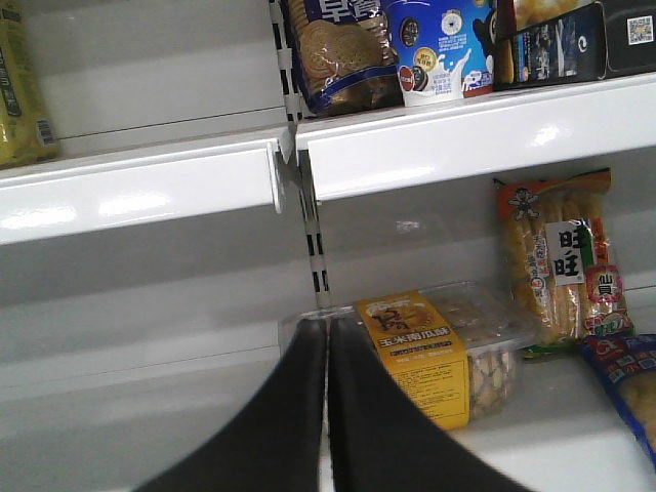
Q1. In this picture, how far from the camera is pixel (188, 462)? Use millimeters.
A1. 63

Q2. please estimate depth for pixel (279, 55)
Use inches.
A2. 22.9

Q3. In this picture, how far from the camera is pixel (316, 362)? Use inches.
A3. 3.7

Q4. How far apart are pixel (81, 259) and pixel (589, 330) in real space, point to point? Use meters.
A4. 0.601

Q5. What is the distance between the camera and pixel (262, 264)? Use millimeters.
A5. 636

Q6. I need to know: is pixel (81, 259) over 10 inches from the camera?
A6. yes

